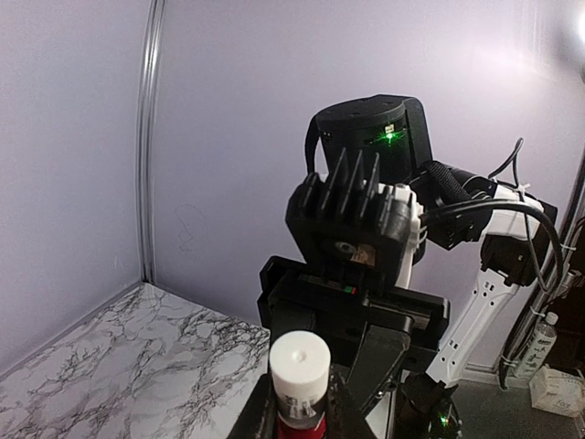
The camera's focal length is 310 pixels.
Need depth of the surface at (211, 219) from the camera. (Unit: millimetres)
About 733 millimetres.
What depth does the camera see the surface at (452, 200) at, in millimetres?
About 206 millimetres.
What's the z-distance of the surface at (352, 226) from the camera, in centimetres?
About 7.9 centimetres.
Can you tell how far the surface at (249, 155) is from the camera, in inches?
About 25.8 inches.
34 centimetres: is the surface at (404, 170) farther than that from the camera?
No.
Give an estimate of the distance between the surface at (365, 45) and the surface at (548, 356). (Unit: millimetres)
About 933 millimetres.
